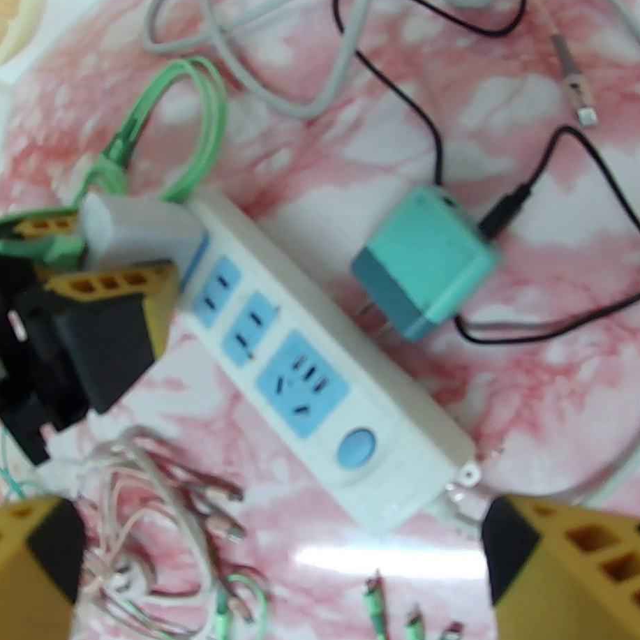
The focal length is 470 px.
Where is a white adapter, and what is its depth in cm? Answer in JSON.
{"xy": [356, 419], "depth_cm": 17.3}
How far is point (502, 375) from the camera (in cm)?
17.1
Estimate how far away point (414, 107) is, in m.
0.18
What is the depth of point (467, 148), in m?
0.17
